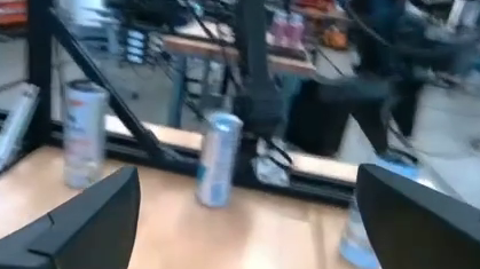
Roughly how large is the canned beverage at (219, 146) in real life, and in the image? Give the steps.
Real size ≈ 14.3 cm
Edge pixels: (210, 206), (225, 113)
Size in the image = √((225 - 210)² + (206 - 113)²) = 94 px
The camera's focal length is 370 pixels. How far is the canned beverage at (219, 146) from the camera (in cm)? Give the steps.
Distance = focal length · real size / size in the image = 370 · 14.3 / 94 = 56.3 cm
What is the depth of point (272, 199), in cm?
60.5
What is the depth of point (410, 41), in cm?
37.7
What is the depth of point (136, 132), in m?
0.629
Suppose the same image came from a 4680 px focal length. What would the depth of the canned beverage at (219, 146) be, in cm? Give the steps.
Distance = focal length · real size / size in the image = 4680 · 14.3 / 94 = 712.0 cm
